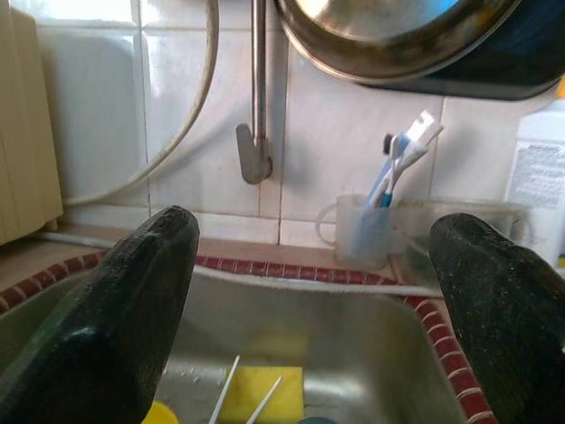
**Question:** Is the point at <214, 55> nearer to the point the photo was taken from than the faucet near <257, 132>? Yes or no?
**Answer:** yes

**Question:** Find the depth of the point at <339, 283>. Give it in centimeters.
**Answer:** 41.3 cm

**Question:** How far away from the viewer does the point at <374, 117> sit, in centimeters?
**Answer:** 44.1 cm

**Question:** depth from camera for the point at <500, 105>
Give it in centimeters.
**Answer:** 42.1 cm

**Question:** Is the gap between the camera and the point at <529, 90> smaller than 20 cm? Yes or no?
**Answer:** no

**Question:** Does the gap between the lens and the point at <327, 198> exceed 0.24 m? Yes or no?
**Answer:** yes

